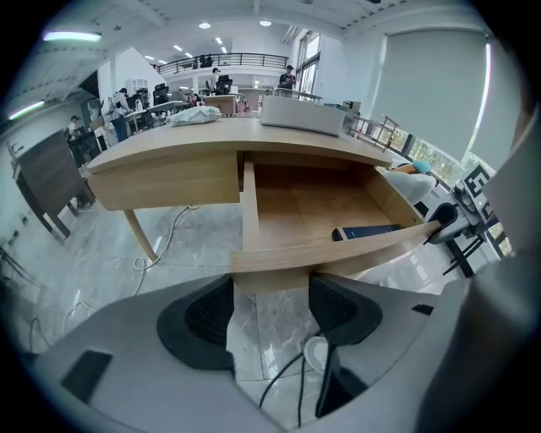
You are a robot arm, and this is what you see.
[INFO] the coffee table at pixel column 168, row 147 distance from the surface at column 152, row 210: 78 cm
[INFO] farther one between the coffee table at pixel column 168, row 147 and the surface at column 327, row 131: the surface at column 327, row 131
[INFO] distance from camera to the surface at column 285, row 244: 14 cm
[INFO] the surface at column 152, row 210/the surface at column 208, row 129 farther from lens: the surface at column 152, row 210
[INFO] viewer distance to the surface at column 168, row 274: 41 cm
